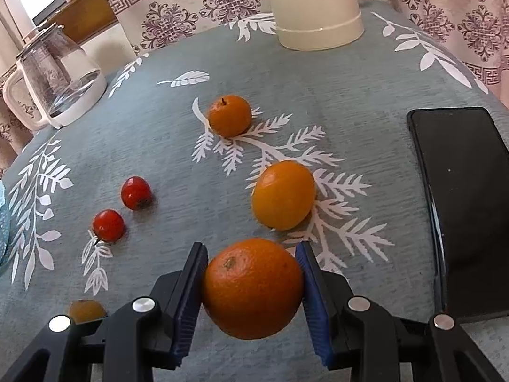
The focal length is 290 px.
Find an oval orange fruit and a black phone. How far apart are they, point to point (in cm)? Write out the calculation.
Oval orange fruit: at (229, 115), depth ≈ 25.0 cm
Black phone: at (479, 287), depth ≈ 10.6 cm
Offset in the image plane ≈ 17.7 cm
Depth offset = 25.0 - 10.6 = 14.4 cm
Distance = sqrt(offset in the image plane^2 + depth offset^2) = sqrt(17.7^2 + 14.4^2) = 22.8 cm
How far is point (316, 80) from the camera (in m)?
0.285
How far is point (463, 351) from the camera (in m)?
0.048
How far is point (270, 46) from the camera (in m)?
0.386
